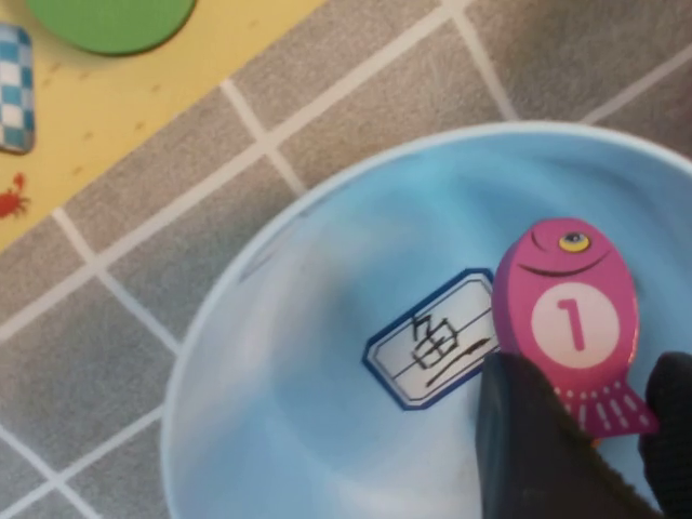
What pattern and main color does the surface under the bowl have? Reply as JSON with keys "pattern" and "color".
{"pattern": "grid of light lines", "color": "grey"}
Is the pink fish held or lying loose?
Held by the gripper
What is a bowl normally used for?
Holding food or other items
Farther one, the bowl seen at (303, 367) or the point at (651, 321)?
The bowl seen at (303, 367) is farther.
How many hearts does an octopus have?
An octopus has three hearts.
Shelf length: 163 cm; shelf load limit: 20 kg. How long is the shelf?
163 cm
